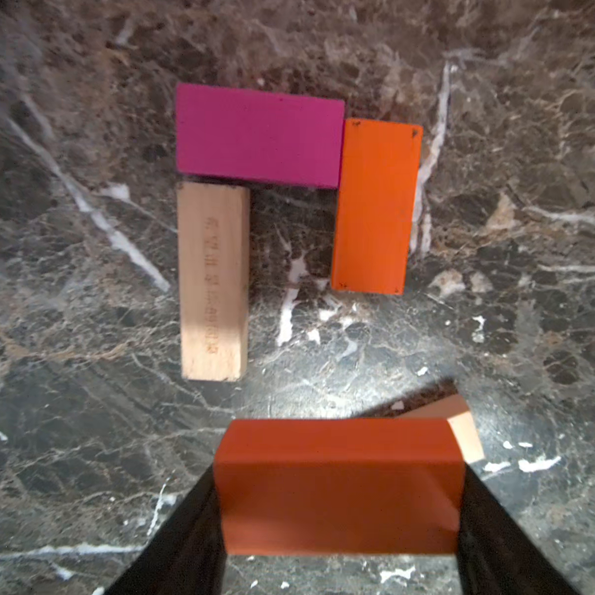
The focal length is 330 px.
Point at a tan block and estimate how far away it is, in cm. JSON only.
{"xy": [213, 207], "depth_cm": 12.7}
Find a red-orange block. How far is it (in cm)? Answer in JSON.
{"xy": [382, 145], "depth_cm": 12.3}
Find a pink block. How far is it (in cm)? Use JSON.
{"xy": [246, 135], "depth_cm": 12.2}
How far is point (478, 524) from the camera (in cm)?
7.4
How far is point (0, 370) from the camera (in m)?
0.153
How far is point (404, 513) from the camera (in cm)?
8.1
